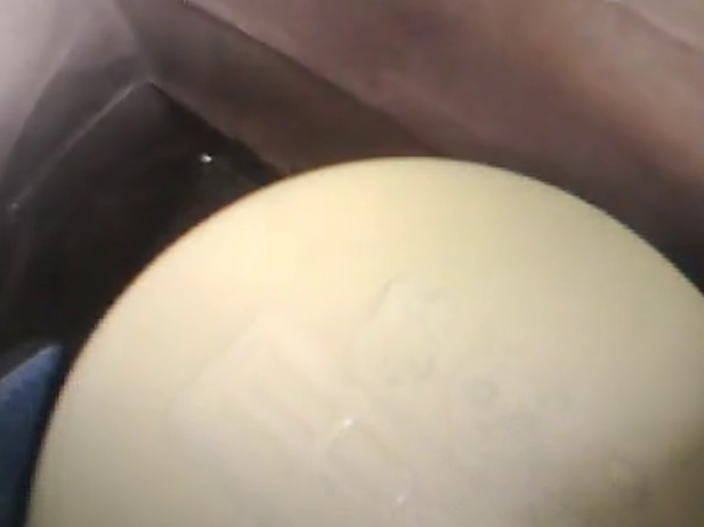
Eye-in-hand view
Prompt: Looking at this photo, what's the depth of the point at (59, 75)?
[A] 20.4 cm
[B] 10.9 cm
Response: A

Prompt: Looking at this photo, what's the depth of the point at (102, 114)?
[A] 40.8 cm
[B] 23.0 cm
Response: B

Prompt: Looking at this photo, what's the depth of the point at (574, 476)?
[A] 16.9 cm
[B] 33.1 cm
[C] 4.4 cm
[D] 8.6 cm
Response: D

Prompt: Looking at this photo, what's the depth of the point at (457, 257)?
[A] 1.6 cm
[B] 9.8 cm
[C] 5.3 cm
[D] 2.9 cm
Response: B

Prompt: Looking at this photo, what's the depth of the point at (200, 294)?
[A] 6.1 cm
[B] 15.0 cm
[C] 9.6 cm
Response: C

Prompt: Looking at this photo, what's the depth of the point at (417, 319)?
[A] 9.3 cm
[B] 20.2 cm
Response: A

